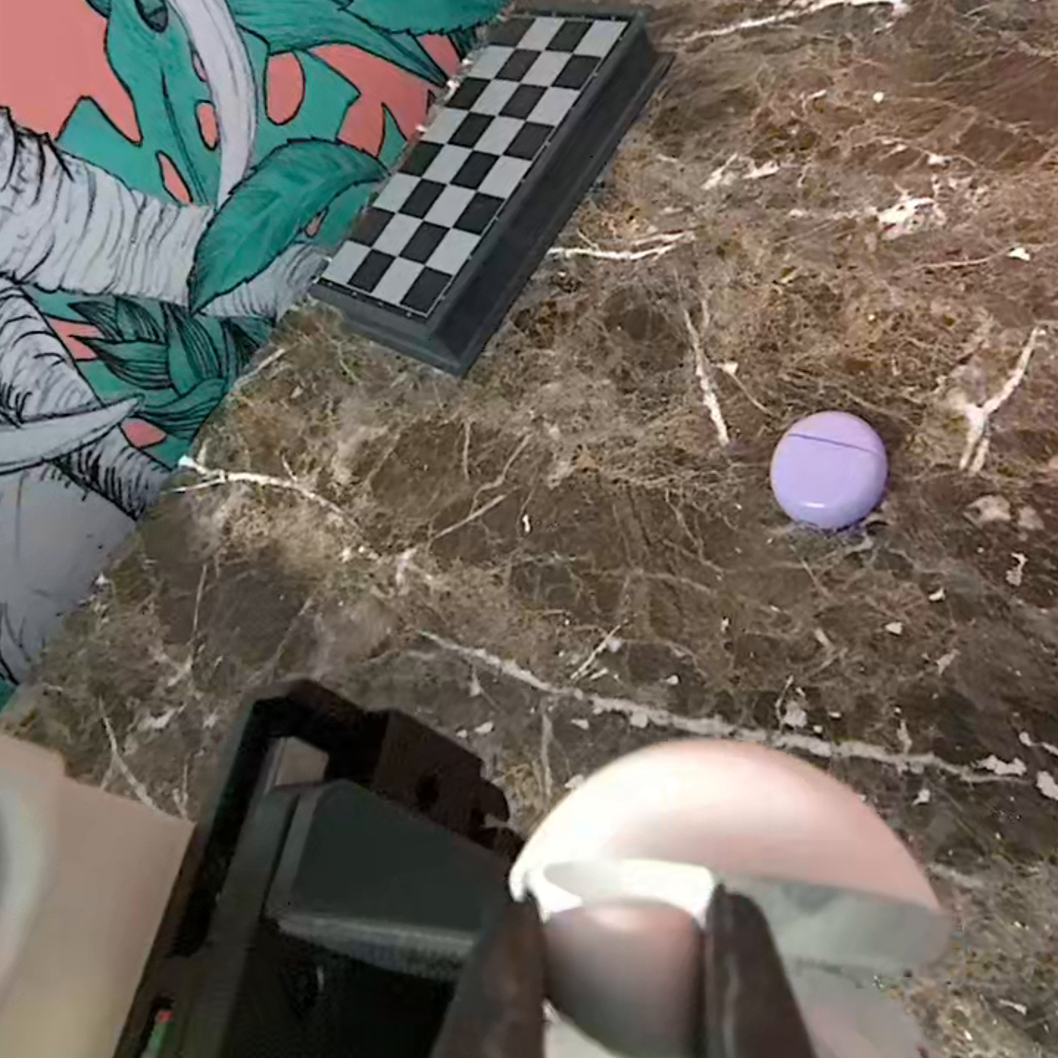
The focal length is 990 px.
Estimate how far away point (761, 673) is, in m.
0.405
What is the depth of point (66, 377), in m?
0.642
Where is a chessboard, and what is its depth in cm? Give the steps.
Pixel: (518, 141)
Edges: (382, 342), (601, 12)
Apparent size = √((601 − 382)² + (342 − 12)²) = 396 px
Real size ≈ 24.8 cm
Distance from the camera = focal length × real size / apparent size = 990 × 24.8 / 396 = 62.0 cm
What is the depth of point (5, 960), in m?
0.111
